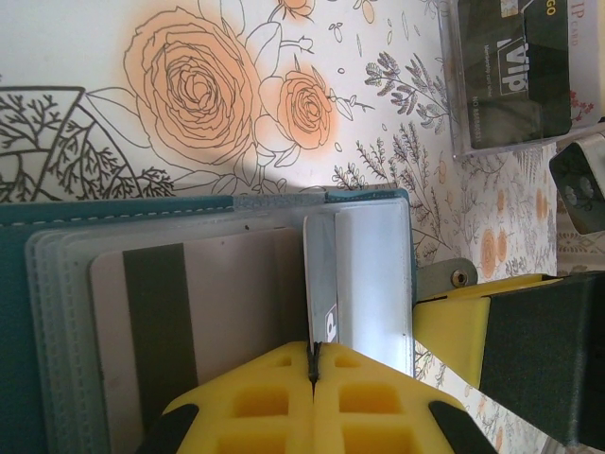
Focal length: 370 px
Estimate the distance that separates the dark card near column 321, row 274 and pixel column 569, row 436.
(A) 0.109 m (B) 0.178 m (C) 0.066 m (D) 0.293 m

A

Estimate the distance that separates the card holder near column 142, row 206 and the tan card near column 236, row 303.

0.030 m

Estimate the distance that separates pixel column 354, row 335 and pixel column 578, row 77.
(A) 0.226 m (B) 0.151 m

A

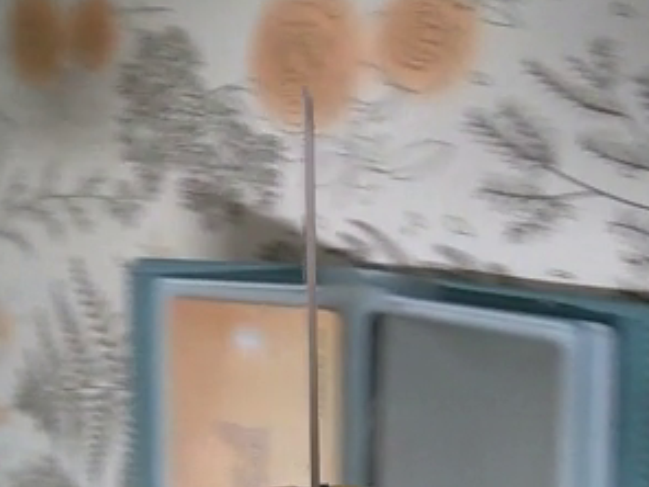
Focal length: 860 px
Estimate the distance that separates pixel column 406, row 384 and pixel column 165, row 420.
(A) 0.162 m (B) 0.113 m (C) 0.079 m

C

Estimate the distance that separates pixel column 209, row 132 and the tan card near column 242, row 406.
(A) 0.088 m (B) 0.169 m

A

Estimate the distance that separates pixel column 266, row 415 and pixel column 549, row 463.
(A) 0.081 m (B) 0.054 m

A

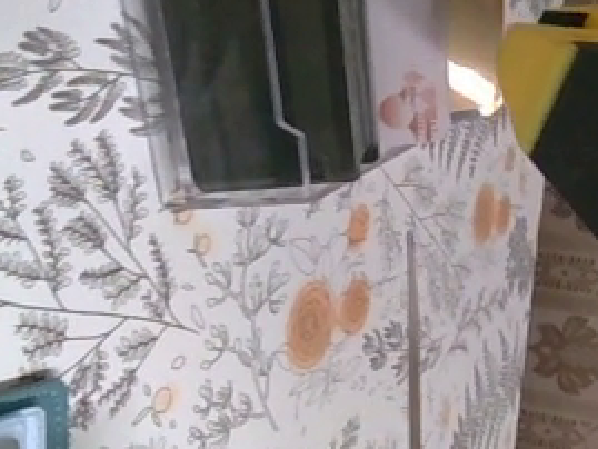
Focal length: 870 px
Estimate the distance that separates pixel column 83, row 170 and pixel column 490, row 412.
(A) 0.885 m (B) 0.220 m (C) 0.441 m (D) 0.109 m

C

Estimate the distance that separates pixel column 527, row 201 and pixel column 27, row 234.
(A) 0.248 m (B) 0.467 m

B

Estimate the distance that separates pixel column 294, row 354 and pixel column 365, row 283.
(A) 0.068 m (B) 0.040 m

A

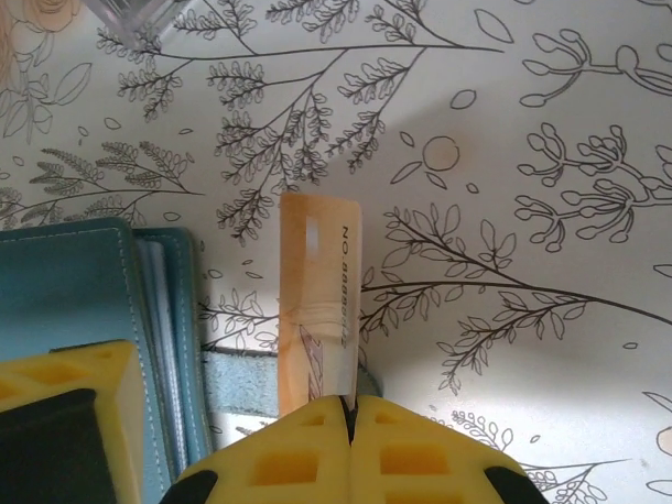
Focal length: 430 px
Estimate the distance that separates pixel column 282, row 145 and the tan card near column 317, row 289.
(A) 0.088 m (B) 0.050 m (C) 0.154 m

B

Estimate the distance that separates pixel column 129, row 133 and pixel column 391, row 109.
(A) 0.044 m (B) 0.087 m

B

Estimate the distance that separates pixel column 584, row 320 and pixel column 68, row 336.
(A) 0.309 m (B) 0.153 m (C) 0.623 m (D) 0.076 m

B

